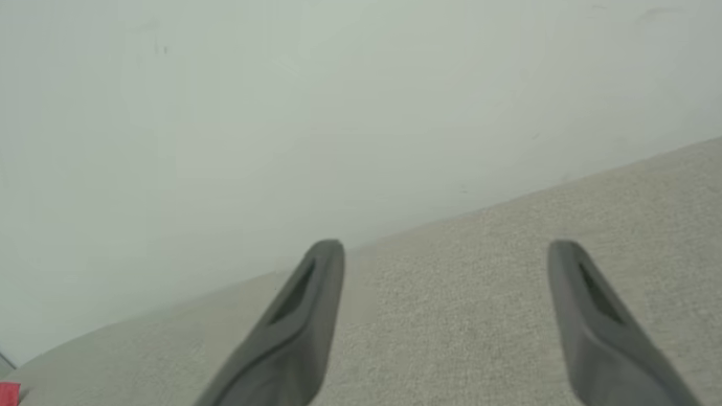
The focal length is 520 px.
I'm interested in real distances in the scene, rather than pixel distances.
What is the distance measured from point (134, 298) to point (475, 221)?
0.686 meters

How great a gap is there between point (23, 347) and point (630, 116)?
3.769 ft

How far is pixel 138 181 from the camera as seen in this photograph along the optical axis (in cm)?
78.7

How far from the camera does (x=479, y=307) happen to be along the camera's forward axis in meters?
0.319

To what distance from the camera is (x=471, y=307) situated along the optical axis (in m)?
0.323

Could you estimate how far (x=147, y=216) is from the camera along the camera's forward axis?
816 millimetres

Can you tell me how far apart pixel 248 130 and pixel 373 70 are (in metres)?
0.189

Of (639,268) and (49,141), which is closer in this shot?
(639,268)

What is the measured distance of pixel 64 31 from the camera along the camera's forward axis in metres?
0.700

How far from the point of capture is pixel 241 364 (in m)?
0.080

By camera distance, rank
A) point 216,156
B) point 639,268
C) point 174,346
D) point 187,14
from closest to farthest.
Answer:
point 639,268, point 174,346, point 187,14, point 216,156

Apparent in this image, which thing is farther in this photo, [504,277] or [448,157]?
[448,157]

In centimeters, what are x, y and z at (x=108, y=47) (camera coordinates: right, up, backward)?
(-31.2, 19.3, -69.4)

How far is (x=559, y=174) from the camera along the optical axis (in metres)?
0.619

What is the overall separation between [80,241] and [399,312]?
69.9 cm

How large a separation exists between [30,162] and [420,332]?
0.728 m

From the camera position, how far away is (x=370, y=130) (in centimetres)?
65.4

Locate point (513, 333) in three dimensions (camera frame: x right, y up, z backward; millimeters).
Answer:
(87, -75, -284)

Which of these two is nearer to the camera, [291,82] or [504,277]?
[504,277]

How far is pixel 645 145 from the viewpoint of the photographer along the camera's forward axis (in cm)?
57.2

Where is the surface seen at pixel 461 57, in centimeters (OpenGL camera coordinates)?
(11.6, 16.8, -58.3)

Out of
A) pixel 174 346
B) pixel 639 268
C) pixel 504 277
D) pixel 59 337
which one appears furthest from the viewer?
pixel 59 337

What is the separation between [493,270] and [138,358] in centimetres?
36.2
